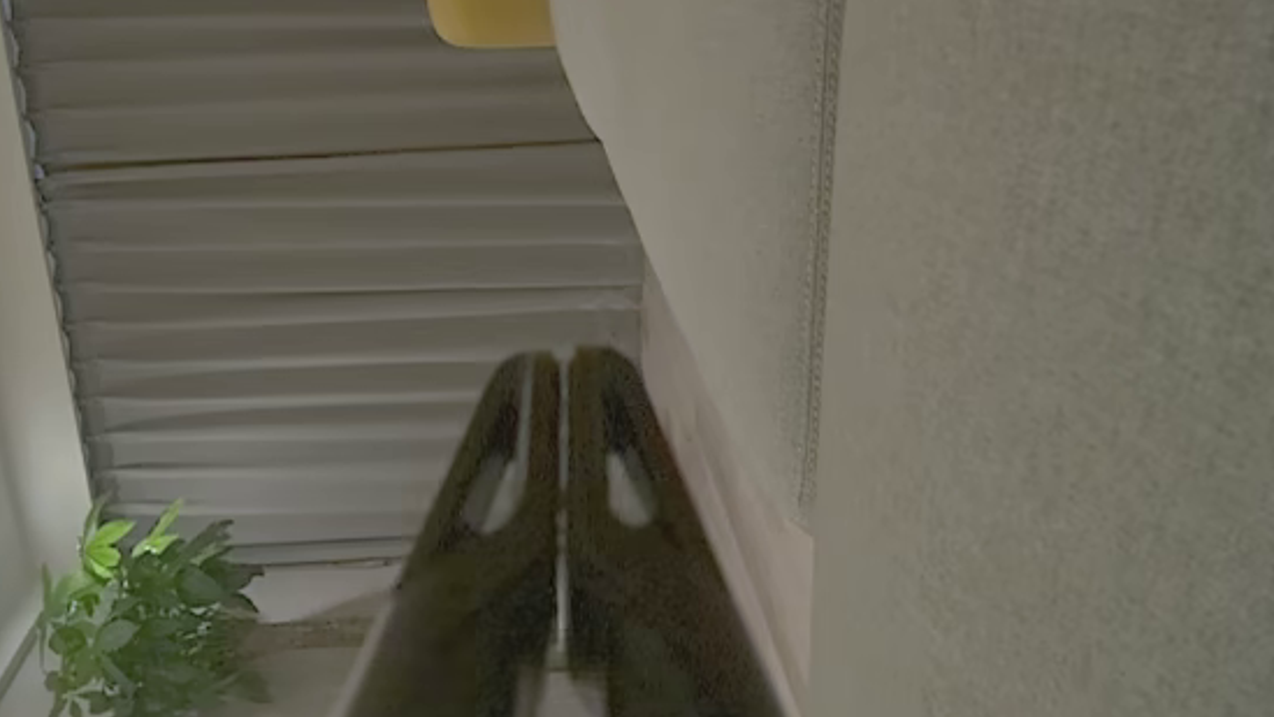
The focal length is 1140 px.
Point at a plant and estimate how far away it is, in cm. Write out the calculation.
Pixel: (142, 627)
Edge pixels: (44, 659), (245, 637)
Apparent size = √((245 − 44)² + (659 − 637)²) = 202 px
Real size ≈ 58.6 cm
Distance from the camera = focal length × real size / apparent size = 1140 × 58.6 / 202 = 330.7 cm
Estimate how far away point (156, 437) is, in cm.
415.1
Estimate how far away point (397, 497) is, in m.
4.234
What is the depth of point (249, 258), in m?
3.911
